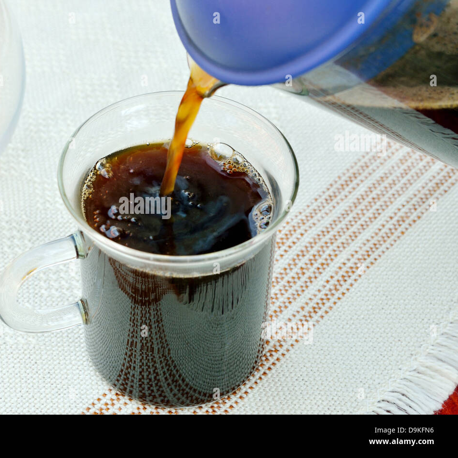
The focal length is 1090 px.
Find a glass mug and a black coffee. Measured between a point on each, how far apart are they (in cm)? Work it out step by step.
Glass mug: at (157, 292), depth: about 38.6 cm
Black coffee: at (176, 307), depth: about 39.0 cm
Gap in the image plane: about 0.9 cm
Depth gap = 39.0 - 38.6 = 0.4 cm
Distance = sqrt(gap in the image plane^2 + depth gap^2) = sqrt(0.9^2 + 0.4^2) = 1.0 cm
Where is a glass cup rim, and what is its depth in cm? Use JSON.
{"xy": [172, 257], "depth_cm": 36.5}
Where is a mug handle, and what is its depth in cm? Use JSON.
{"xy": [24, 273], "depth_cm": 40.6}
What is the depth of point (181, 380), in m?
0.418
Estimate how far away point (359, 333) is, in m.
0.452
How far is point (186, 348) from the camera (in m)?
0.406
